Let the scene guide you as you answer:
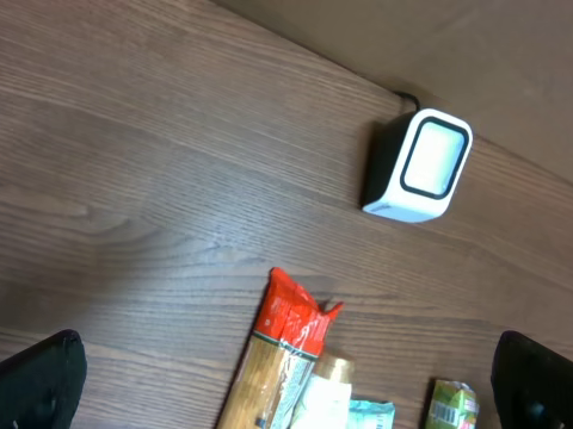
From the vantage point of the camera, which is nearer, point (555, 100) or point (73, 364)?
point (73, 364)

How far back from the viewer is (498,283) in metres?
0.57

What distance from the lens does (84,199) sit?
370 mm

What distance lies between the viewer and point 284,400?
38.7 cm

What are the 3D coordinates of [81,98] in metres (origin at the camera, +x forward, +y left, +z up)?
(0.374, 0.200, 0.114)

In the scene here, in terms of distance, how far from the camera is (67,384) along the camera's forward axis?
8.9 centimetres

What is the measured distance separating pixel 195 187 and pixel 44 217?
14.3cm

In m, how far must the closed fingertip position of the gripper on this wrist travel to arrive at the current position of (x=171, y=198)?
0.33

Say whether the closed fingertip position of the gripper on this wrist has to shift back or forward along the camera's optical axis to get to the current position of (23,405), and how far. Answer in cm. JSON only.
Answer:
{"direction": "back", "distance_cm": 1.9}

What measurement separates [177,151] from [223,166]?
0.168 ft

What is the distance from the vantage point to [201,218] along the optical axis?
411mm

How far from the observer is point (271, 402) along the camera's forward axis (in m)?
0.39

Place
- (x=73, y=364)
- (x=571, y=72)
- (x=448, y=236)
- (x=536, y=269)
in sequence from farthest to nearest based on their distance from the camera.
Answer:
(x=536, y=269) > (x=448, y=236) > (x=571, y=72) > (x=73, y=364)

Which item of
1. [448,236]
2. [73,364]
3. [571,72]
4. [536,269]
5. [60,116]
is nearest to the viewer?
[73,364]

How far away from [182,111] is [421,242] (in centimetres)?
34.6

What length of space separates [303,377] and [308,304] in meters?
0.07

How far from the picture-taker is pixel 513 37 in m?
0.38

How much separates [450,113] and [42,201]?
1.655 ft

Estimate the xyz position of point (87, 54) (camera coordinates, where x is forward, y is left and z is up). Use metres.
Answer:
(0.378, 0.196, 0.159)

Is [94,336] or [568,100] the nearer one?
[94,336]

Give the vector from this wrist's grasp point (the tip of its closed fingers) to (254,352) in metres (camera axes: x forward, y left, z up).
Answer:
(0.309, 0.031, -0.110)

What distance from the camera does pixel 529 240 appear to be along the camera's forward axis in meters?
0.60

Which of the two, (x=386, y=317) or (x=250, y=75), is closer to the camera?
(x=250, y=75)

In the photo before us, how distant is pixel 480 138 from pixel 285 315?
398mm

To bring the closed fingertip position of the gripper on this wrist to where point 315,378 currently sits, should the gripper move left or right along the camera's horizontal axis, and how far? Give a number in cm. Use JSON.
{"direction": "right", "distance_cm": 3.3}

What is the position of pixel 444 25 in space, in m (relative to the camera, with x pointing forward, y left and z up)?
(0.388, -0.158, 0.190)

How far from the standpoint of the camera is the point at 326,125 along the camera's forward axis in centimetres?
47.6
